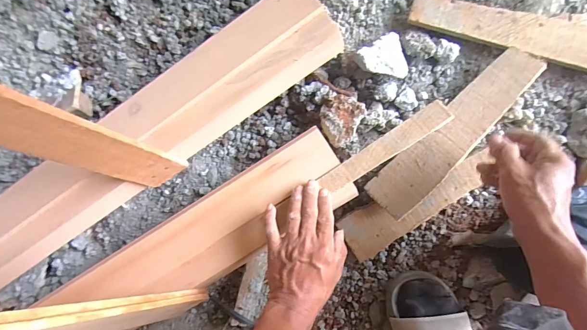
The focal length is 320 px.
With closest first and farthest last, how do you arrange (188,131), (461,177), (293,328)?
(293,328), (188,131), (461,177)

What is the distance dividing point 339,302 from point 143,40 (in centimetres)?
53.9

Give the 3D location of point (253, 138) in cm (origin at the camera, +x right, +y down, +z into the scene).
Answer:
(-6.5, -4.2, 50.7)

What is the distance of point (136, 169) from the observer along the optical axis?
39.1 centimetres

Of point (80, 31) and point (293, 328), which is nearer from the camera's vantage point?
point (293, 328)

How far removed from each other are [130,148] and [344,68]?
0.315 metres

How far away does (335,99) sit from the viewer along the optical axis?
17.85 inches

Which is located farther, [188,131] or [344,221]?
[344,221]

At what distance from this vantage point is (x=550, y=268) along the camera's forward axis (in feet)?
0.978

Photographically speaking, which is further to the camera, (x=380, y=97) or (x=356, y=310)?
(x=356, y=310)

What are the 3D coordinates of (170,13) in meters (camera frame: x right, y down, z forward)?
(-0.199, -0.244, 0.506)

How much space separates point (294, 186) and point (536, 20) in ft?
1.305

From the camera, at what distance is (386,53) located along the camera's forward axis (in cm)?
44.6

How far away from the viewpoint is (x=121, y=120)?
0.427 meters

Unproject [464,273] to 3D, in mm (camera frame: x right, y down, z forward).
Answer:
(261, 167, 485)

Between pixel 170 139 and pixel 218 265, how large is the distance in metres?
0.183

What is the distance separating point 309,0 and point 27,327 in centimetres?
41.8

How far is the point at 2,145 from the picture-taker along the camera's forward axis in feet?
0.886

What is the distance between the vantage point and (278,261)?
1.215 feet

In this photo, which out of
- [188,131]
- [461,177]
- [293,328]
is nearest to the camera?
[293,328]

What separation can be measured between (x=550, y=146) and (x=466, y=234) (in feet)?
0.606

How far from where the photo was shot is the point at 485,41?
439 millimetres

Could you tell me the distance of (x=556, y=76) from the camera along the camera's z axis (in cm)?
44.9
